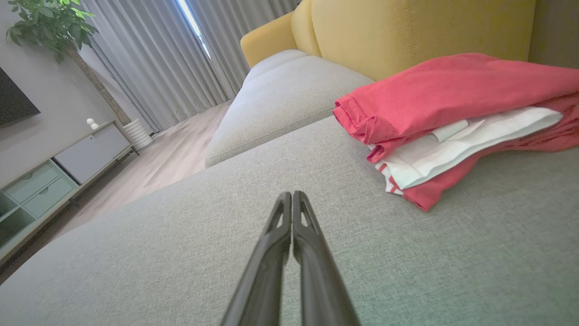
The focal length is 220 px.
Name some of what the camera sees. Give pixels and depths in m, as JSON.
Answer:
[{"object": "potted plant", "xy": [49, 22], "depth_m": 2.123}, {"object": "cabinet", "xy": [54, 176], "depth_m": 1.781}, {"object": "garment", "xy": [456, 108], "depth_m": 0.172}]

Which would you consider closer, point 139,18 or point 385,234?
point 385,234

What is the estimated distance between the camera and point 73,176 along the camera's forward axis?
1.923 metres

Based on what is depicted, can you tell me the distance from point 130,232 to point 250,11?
3550mm

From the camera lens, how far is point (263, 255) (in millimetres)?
71

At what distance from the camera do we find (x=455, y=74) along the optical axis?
20.9cm

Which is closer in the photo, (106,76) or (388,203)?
(388,203)

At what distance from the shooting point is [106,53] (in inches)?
121.05

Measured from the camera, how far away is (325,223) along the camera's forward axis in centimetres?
19.8

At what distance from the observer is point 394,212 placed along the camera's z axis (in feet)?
0.598

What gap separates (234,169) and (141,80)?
12.927 ft

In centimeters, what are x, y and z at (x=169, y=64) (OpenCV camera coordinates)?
(-177.4, -171.5, 322.9)

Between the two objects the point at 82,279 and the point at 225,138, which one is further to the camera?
the point at 225,138

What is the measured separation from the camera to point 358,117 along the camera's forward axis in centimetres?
23.1

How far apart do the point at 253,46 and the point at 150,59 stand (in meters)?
1.785

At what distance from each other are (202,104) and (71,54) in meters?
1.609

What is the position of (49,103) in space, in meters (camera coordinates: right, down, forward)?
(-2.527, -0.806, 2.210)

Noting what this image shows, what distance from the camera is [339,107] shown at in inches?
9.91
